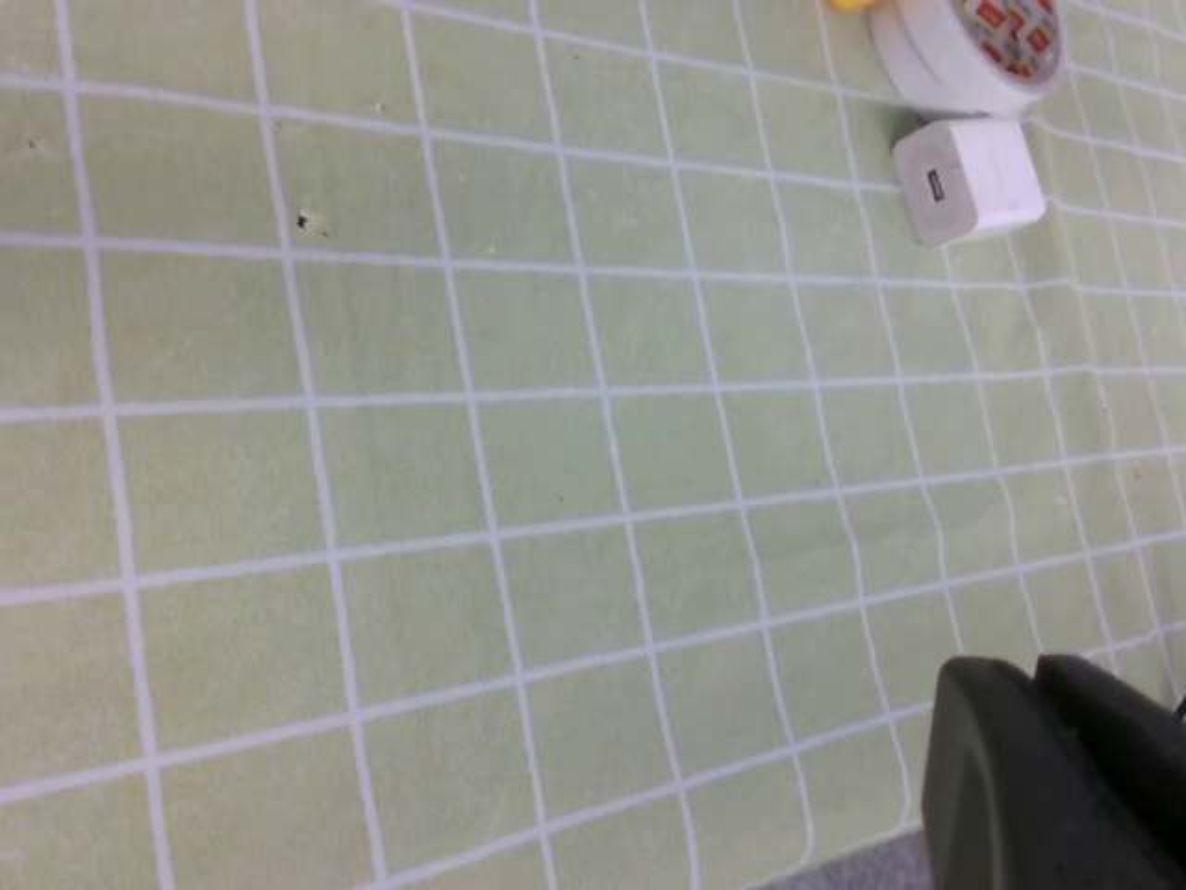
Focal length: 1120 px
required jaw opening for the white block at <966, 171> ... 0.056 metres
the white block at <966, 171> depth estimate ... 0.438 metres
